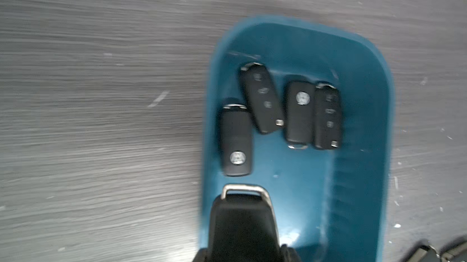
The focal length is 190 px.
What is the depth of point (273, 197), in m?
0.211
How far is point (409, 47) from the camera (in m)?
0.253
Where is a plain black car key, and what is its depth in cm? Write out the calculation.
Pixel: (255, 80)
Endpoints: (247, 102), (276, 92)
Span in the image = √((276 - 247)² + (102 - 92)²) = 31 px
Physical span ≈ 3.1 cm
Depth = focal length · physical span / span in the image = 190 · 3.1 / 31 = 19.0 cm
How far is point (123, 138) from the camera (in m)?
0.181
